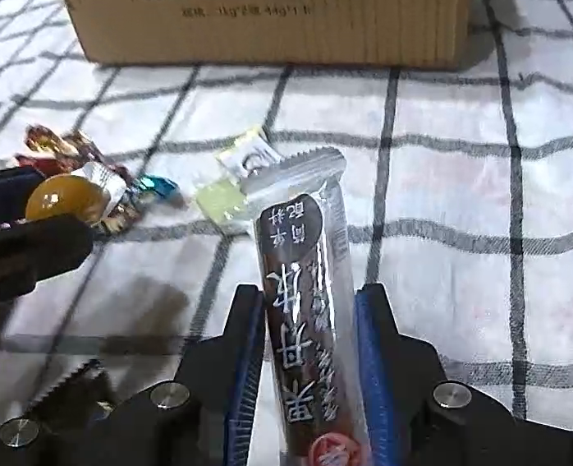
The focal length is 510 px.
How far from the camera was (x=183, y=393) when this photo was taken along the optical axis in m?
0.08

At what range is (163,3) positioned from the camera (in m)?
0.25

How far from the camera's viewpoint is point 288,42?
25.6 cm

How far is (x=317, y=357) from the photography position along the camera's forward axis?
0.11m

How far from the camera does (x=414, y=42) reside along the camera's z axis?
23.7cm

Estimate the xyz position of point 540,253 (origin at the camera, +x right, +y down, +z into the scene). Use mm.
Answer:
(98, 10, 179)

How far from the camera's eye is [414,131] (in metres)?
0.23

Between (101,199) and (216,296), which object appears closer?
(101,199)

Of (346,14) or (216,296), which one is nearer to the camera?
(216,296)

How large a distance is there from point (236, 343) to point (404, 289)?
0.318ft

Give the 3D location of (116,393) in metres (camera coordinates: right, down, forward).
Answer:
(-0.062, 0.060, 0.172)

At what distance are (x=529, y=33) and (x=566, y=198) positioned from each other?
13.2 cm

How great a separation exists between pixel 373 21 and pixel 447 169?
8.4 centimetres

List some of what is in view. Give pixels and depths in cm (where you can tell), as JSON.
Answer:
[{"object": "pale green sweet", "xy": [220, 205], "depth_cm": 20.6}, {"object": "ball", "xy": [64, 201], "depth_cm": 14.6}, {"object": "clear wrapper", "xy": [310, 304]}]

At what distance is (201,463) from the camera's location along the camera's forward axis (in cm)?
7.2

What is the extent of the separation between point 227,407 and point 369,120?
0.18m

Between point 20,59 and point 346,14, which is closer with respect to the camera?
point 346,14

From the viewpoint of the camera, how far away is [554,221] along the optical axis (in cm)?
18.6
